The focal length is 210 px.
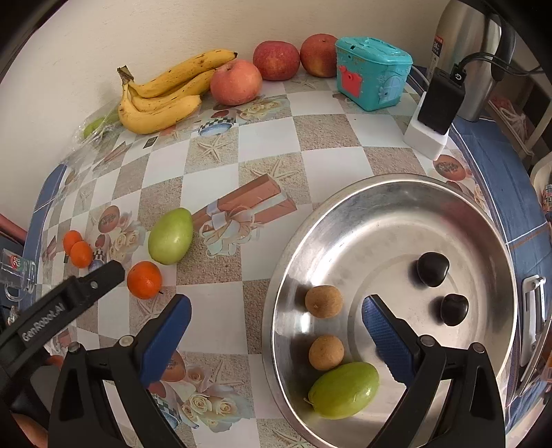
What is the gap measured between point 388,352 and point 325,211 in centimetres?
9.8

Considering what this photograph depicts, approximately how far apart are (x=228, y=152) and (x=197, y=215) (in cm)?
7.8

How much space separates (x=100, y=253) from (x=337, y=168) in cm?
30.0

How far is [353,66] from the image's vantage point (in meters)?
0.17

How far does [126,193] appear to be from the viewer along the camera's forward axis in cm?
22.7

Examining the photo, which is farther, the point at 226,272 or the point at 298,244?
the point at 226,272

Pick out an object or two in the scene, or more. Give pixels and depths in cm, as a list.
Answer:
- steel bowl (380, 193): 14.8 cm

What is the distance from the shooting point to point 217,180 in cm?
20.5

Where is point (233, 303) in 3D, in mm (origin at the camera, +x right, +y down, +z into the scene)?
(-34, 53, 163)

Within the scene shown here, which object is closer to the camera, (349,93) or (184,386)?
(184,386)

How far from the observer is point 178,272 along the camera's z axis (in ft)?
0.59

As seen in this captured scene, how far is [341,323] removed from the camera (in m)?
0.14

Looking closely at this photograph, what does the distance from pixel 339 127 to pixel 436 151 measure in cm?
11.6

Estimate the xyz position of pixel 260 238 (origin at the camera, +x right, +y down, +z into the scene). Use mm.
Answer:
(-12, 1, 178)

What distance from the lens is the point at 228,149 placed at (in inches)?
8.57

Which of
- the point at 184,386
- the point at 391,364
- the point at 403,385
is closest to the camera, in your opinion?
the point at 391,364

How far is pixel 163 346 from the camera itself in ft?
0.24

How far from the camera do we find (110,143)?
29.7 cm
